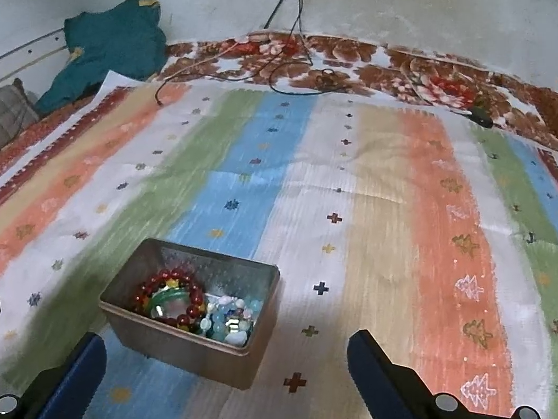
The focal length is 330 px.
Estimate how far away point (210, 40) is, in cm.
101.0
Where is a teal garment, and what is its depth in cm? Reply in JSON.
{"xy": [122, 40], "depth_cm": 92.7}
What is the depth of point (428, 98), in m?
0.684
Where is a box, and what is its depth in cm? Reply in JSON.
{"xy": [231, 365], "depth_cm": 24.5}
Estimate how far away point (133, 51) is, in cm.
90.9
